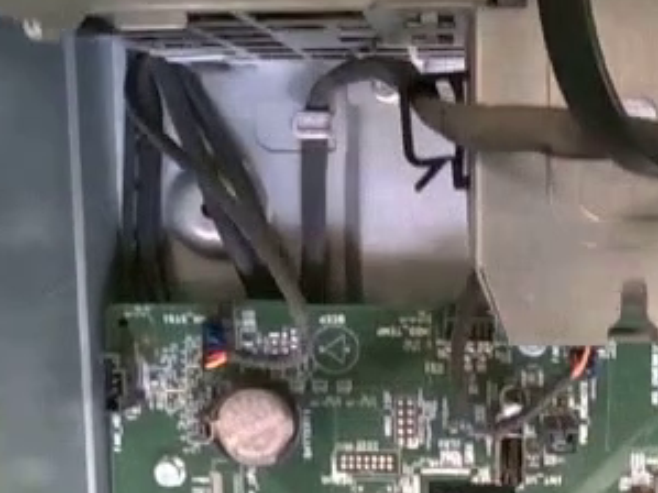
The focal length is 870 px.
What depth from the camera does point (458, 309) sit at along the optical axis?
0.22m

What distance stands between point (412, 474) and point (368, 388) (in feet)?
0.08

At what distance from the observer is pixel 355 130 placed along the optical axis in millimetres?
231

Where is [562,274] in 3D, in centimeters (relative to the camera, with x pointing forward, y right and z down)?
(13.2, 3.6, 0.4)

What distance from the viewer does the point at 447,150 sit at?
228 millimetres

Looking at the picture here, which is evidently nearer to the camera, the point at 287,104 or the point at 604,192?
the point at 604,192

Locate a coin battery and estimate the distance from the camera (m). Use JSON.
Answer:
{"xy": [251, 419], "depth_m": 0.221}

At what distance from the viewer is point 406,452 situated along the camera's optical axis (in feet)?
0.73

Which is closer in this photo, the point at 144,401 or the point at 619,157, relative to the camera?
the point at 619,157

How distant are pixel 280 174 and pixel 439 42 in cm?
7.8

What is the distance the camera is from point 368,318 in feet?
0.72

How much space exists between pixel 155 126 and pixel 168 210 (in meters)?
0.02

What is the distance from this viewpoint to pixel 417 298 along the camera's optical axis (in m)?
0.23

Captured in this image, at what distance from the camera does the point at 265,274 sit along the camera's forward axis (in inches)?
9.15

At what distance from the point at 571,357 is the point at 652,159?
11.6 cm

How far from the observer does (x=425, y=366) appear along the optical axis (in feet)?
0.72

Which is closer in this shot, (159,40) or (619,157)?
(619,157)

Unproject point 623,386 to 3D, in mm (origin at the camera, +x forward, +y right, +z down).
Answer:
(214, 74, 35)
